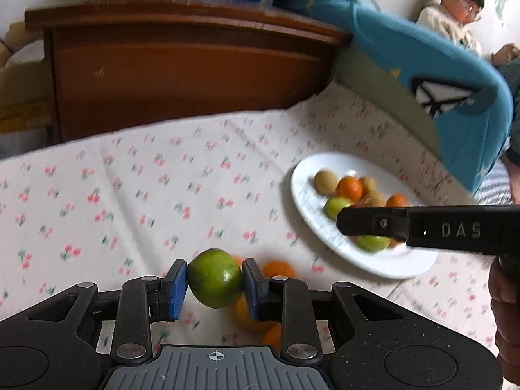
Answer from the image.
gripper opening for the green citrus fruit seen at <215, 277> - 1 inch
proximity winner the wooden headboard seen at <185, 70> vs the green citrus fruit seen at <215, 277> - the green citrus fruit
